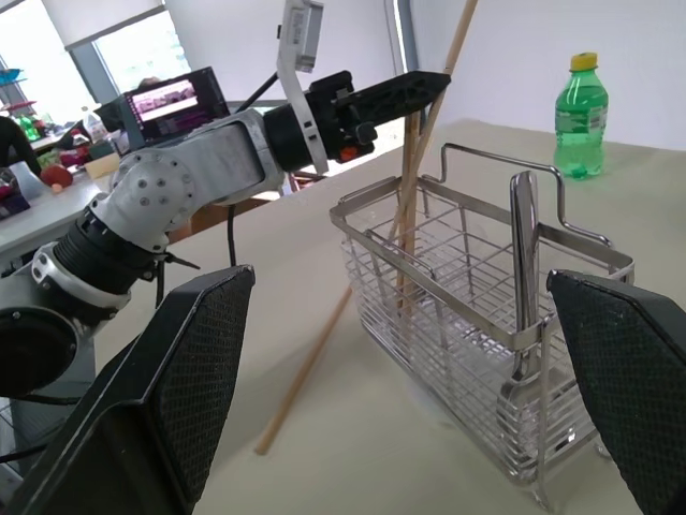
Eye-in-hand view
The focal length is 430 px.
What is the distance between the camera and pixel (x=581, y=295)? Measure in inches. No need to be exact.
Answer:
Somewhere near 4 inches.
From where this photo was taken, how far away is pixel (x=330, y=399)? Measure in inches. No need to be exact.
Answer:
Roughly 15 inches from the viewpoint.
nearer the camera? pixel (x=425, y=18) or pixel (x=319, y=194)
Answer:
Pixel (x=319, y=194), by the look of it.
